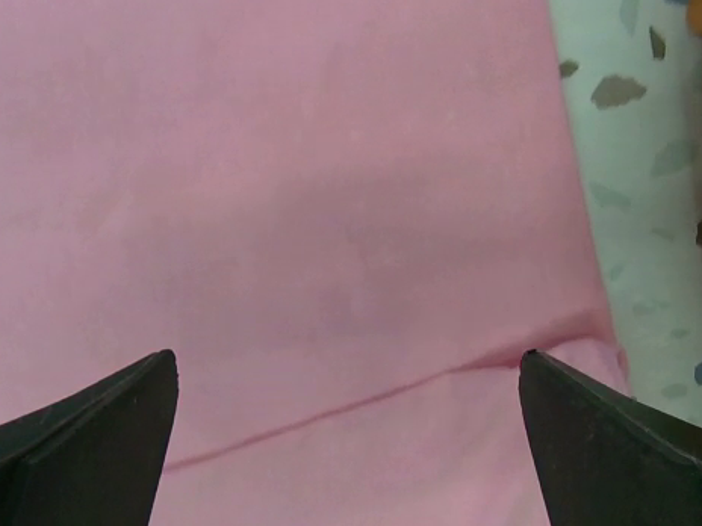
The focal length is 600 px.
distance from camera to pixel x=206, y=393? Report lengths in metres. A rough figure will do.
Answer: 0.24 m.
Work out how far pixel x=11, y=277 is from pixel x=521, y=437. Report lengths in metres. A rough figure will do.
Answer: 0.22 m.
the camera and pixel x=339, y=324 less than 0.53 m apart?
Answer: Yes.
